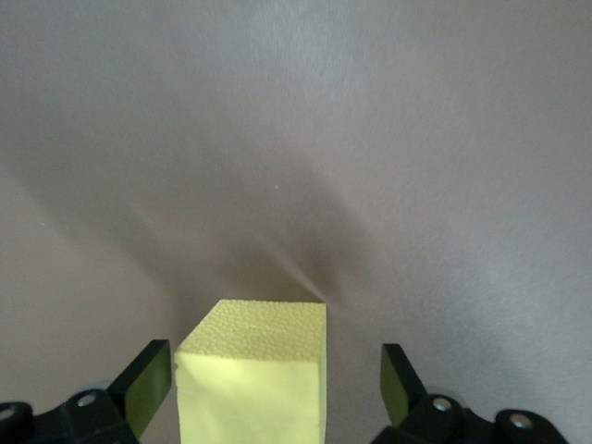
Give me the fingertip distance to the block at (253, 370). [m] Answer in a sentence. The gap from the gripper tips to the block at (253, 370) is around 0.026 meters.
